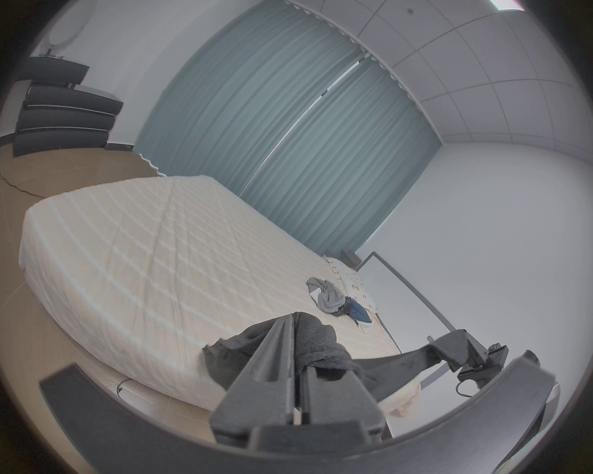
Tell me the distance between the spot at pixel (352, 106) and the spot at pixel (393, 242).
Options: 1.7m | 0.4m | 0.8m | 0.2m
1.7m
Work out how far the spot at pixel (352, 106) is from the camera's viewpoint.
Options: 2.1m | 1.5m
1.5m
Camera-to-spot at pixel (393, 242) range?
Options: 1.7m | 2.7m | 4.2m | 6.4m
1.7m
How far does the camera sit from the spot at pixel (396, 275)?
Options: 1.4m | 2.7m | 0.8m
1.4m
I want to know how far the spot at pixel (209, 321) is from the camera. Answer in metres. No need to be exact.
0.4m
From the viewpoint of this shot, is the spot at pixel (371, 275) under 4m away?
Options: Yes | No
Yes
